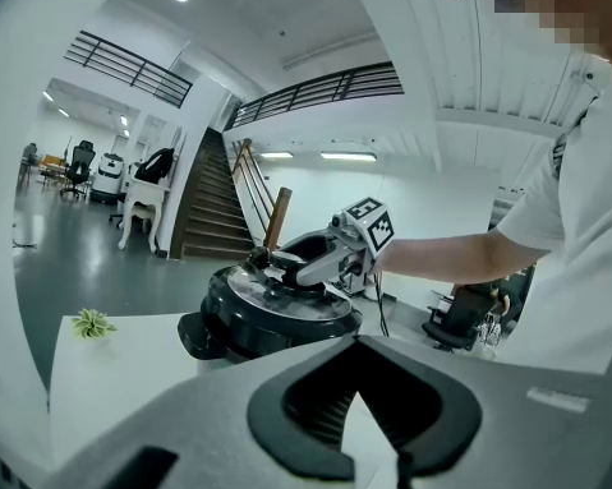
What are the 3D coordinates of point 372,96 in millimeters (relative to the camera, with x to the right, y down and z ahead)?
(853, -2142, 2241)

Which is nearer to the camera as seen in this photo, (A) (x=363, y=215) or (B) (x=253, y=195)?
(A) (x=363, y=215)

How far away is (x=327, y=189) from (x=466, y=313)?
11.368 feet

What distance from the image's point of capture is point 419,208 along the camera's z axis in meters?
2.813

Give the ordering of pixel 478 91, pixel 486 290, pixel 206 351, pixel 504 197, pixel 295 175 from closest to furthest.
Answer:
pixel 206 351 → pixel 478 91 → pixel 486 290 → pixel 504 197 → pixel 295 175

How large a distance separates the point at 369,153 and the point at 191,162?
2584mm

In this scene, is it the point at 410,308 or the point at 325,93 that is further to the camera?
the point at 325,93

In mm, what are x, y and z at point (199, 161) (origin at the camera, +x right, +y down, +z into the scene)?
(-1262, -947, 2100)

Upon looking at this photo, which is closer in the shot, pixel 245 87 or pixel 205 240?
pixel 205 240

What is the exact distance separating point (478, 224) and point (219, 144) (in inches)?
247.63

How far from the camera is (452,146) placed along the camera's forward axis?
2098mm

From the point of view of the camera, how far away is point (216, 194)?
3.689 metres

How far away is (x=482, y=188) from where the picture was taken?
2.169 m

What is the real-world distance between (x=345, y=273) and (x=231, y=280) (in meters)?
0.183

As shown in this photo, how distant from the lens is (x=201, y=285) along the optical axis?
2055 mm

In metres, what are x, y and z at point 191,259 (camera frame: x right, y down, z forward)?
(-1.533, 0.199, 2.477)

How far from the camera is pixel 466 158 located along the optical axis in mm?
2193

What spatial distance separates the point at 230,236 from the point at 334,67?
4.259 m

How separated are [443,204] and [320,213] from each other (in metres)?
2.481

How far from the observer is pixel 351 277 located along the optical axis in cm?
33.0

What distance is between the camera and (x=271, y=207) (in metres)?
3.629

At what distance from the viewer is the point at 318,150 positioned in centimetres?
427.6

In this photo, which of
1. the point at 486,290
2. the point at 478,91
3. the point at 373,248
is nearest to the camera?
the point at 373,248
